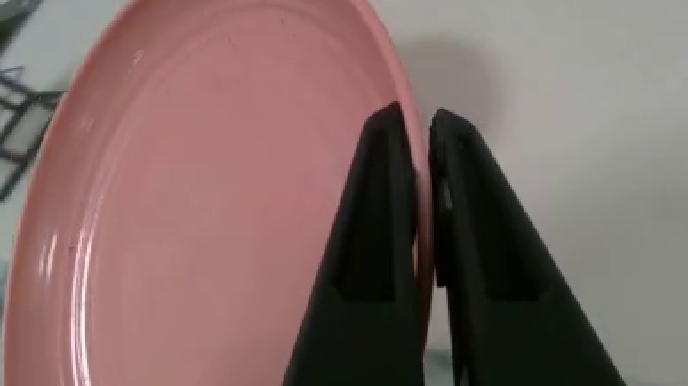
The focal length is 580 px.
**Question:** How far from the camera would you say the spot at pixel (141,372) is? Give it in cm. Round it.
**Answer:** 18 cm.

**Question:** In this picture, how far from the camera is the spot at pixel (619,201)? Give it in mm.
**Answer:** 266 mm.

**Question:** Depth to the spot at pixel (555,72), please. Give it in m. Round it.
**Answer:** 0.32 m.

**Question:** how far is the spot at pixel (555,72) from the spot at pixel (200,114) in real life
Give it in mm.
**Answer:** 218 mm.

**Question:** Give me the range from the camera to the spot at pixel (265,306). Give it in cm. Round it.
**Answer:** 16 cm.

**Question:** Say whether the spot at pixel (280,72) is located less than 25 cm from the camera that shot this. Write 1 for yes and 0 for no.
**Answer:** 1

